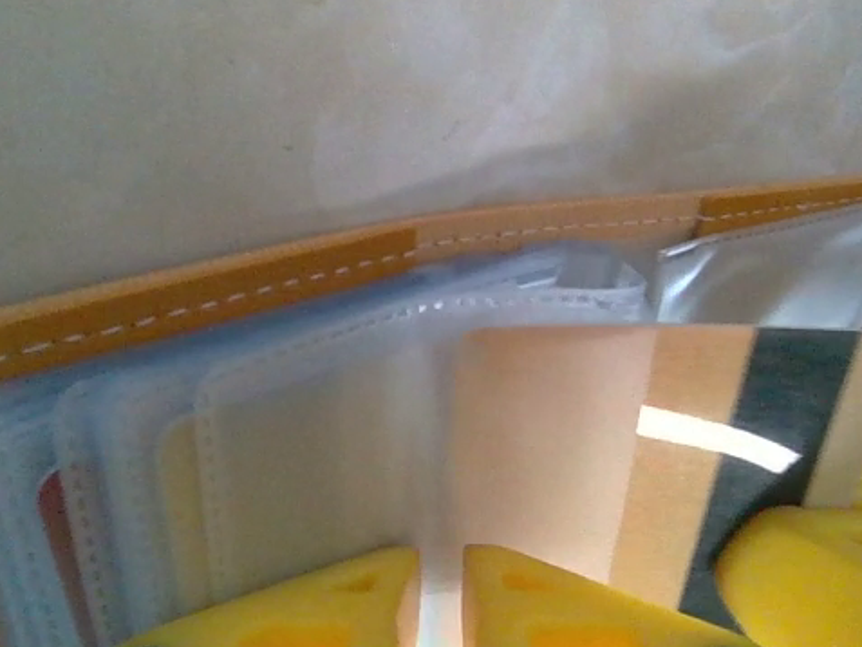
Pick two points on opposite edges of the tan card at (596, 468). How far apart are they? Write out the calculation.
Real size ≈ 5.3 cm
Opposite edges: (455, 463), (858, 479)
Size in the image = √((858 − 455)² + (479 − 463)²) = 403 px
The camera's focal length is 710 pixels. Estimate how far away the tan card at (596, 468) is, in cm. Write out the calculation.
Distance from the camera = focal length × real size / size in the image = 710 × 5.3 / 403 = 9.3 cm
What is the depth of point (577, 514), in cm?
9.5
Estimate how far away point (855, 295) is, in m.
0.129
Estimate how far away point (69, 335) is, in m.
0.060
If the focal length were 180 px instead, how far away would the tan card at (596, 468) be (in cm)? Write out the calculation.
Distance from the camera = focal length × real size / size in the image = 180 × 5.3 / 403 = 2.4 cm
